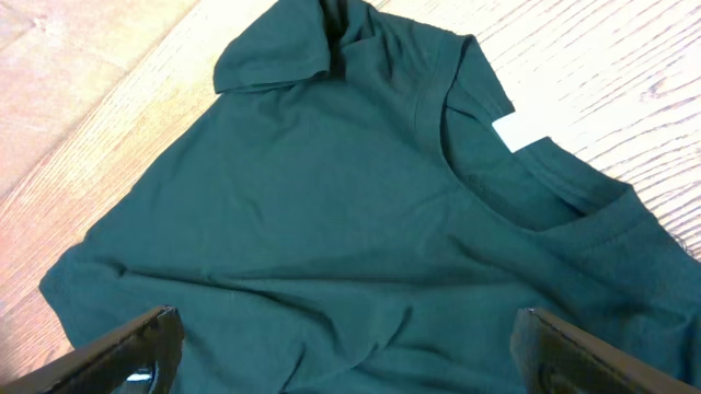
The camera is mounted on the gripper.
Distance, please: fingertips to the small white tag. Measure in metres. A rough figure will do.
0.25m
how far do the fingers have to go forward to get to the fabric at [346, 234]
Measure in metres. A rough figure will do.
0.21m
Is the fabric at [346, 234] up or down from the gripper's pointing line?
down
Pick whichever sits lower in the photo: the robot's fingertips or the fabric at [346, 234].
the robot's fingertips
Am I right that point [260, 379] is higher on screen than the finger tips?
no
